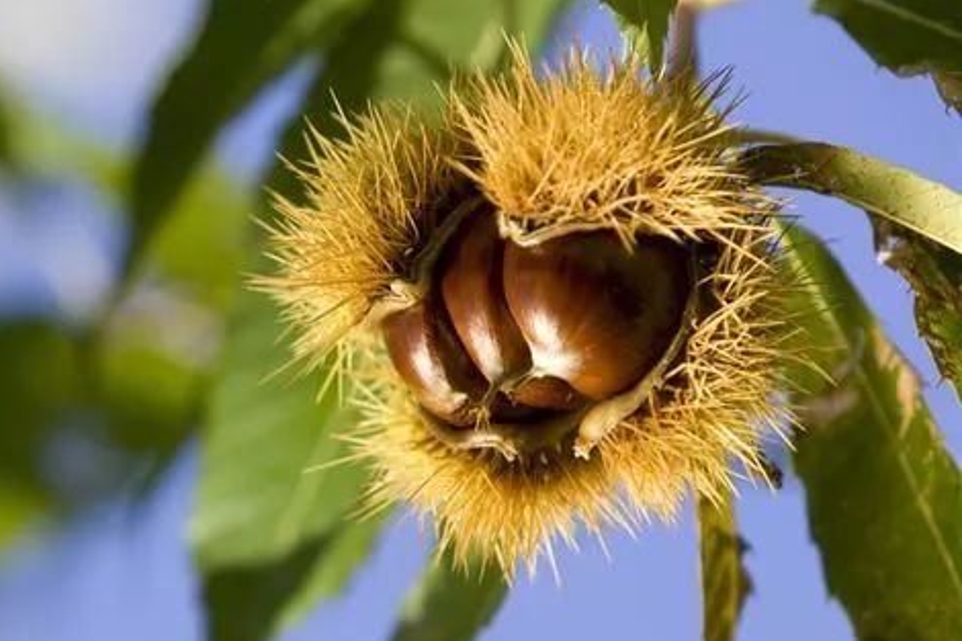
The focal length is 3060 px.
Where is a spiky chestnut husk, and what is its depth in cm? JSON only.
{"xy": [543, 207], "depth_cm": 43.5}
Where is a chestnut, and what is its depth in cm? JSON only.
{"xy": [596, 306], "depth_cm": 43.6}
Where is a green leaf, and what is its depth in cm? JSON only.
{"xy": [887, 529], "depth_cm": 47.1}
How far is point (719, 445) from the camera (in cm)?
43.7
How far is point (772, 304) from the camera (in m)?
0.436
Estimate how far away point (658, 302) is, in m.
0.440
